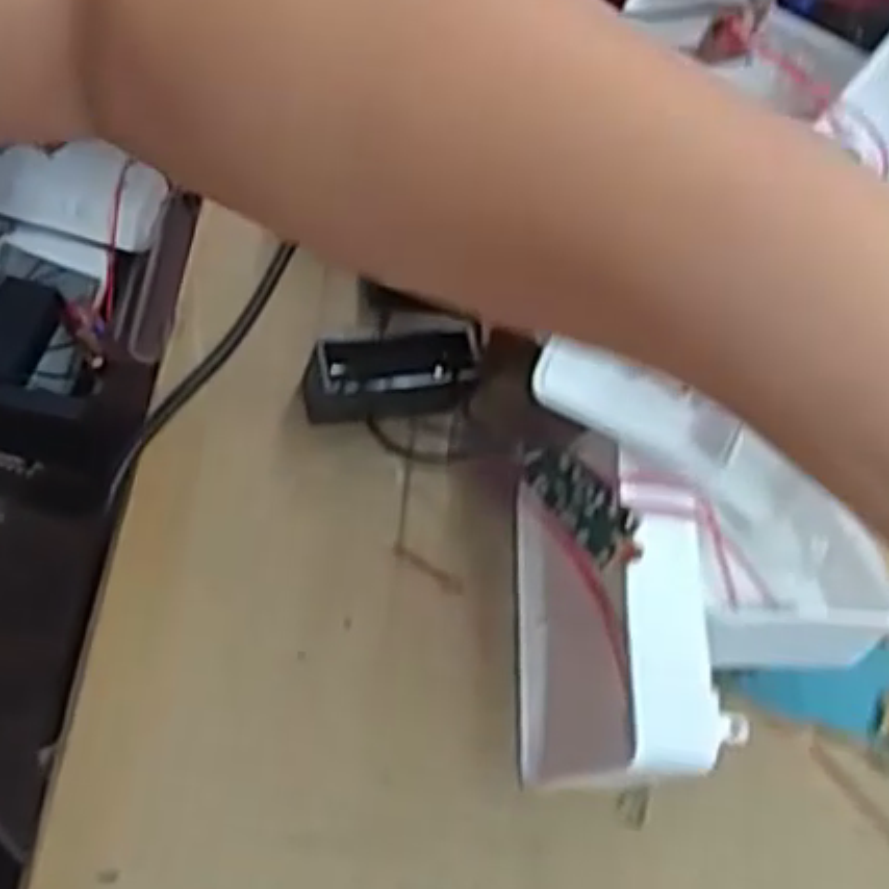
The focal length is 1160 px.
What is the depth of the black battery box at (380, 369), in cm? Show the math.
Edges: (300, 387), (482, 361)
True size ~ 5.6 cm
Size in the image = sqrt((482 - 300)**2 + (387 - 361)**2) = 184 px
Depth = focal length * true size / size in the image = 1160 * 5.6 / 184 = 35.3 cm
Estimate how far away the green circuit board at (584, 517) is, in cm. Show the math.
Edges: (536, 453), (630, 556)
True size ~ 3.6 cm
Size in the image = sqrt((630 - 536)**2 + (556 - 453)**2) = 139 px
Depth = focal length * true size / size in the image = 1160 * 3.6 / 139 = 30.0 cm
